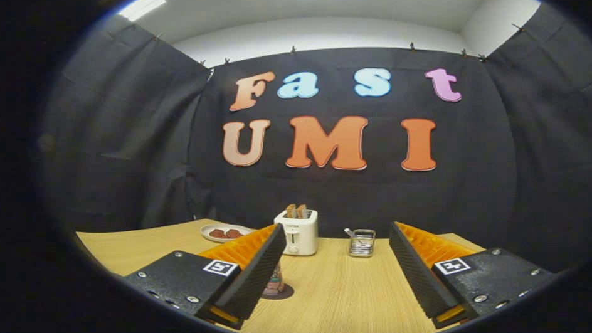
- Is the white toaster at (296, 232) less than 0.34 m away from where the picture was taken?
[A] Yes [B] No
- B
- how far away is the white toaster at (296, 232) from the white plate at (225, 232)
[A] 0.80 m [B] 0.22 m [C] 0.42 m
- C
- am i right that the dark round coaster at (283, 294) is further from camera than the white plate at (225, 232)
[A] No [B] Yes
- A
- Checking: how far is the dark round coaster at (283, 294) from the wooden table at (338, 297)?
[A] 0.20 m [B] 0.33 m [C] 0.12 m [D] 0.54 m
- C
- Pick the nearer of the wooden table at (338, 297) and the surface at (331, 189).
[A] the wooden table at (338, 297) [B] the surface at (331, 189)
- A
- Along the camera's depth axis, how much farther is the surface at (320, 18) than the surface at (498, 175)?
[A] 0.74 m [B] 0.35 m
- A
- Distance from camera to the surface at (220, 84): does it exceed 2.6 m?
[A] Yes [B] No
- B
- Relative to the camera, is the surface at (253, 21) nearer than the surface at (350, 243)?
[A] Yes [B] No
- B
